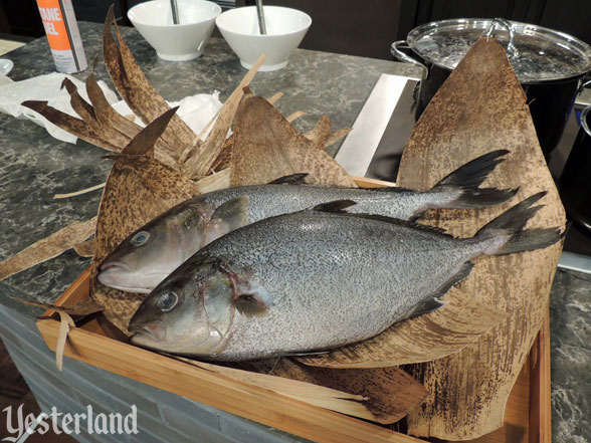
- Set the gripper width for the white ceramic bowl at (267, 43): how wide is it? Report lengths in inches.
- 5.9 inches
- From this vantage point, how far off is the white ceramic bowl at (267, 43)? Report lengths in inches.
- 39.2 inches
